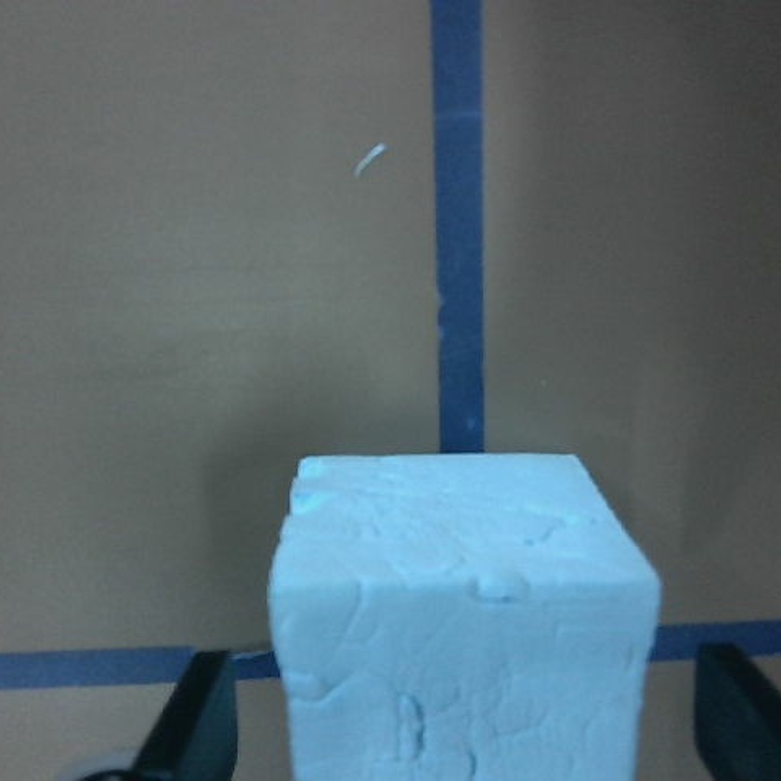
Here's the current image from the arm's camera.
Query: wrist view, fingers at the block at x=464, y=601, up or down?
(a) up
(b) down
Result: a
